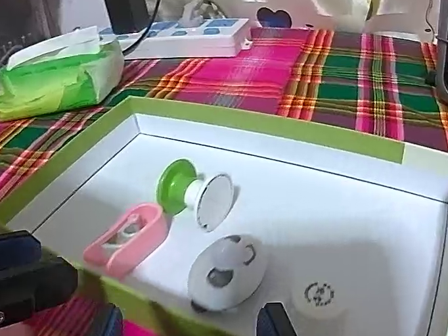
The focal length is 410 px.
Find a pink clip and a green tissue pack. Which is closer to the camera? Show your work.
Pink clip: pixel (142, 227), depth ≈ 22.6 cm
Green tissue pack: pixel (66, 73), depth ≈ 37.6 cm
Comparison: 22.6 < 37.6
Closer: pink clip
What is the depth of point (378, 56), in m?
0.387
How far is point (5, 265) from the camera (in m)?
0.156
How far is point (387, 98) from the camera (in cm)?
31.3
